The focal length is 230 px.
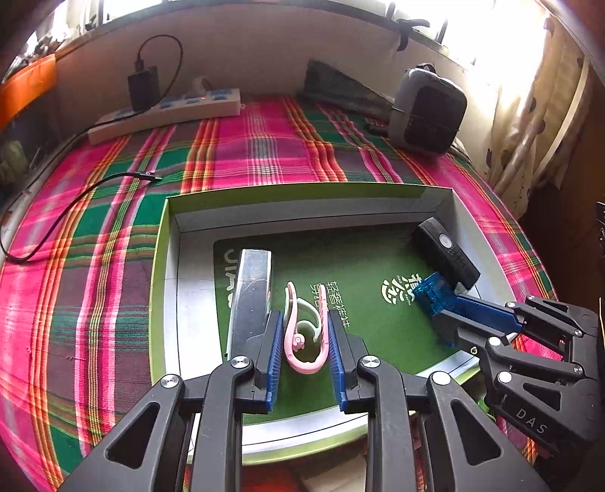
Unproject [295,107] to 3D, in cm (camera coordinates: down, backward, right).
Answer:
(-25.0, -33.3, -1.0)

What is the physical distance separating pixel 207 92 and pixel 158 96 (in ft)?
0.270

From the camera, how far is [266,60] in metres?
0.300

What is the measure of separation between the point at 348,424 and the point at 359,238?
129 millimetres

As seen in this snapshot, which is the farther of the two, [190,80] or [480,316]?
[190,80]

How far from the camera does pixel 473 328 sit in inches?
4.19

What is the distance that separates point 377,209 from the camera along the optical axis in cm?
18.2

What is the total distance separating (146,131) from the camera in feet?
0.810

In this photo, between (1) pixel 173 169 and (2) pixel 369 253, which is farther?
(1) pixel 173 169

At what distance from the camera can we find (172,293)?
0.120m

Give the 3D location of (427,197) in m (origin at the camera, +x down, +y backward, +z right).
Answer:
(-0.055, -0.186, 0.115)

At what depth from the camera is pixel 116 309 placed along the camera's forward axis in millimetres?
114

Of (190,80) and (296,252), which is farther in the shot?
(190,80)

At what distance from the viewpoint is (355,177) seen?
0.748 feet

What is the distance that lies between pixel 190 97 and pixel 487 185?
539mm

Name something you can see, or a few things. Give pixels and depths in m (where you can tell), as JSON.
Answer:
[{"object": "box", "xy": [163, 265], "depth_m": 0.112}, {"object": "plaid cloth", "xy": [264, 151], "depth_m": 0.227}, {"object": "silver bar", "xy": [250, 291], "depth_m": 0.127}, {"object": "power strip", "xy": [170, 112], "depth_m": 0.245}, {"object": "pink clip", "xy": [302, 333]}]

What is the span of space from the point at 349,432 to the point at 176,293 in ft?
0.393

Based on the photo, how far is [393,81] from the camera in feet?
1.168
